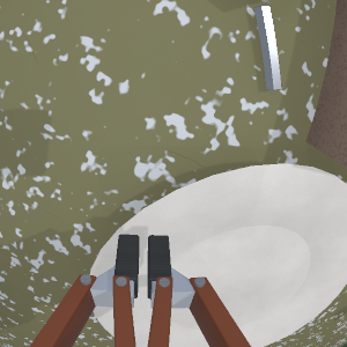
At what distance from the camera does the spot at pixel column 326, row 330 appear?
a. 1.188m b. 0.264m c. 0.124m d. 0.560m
b

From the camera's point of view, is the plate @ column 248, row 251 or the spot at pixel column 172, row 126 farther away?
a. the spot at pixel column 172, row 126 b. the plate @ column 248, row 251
b

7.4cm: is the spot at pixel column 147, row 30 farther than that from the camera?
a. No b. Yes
b

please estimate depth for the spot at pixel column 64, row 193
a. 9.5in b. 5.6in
b

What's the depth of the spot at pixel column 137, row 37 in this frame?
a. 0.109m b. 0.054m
a

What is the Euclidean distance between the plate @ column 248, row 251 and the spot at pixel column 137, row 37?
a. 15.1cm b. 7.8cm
a

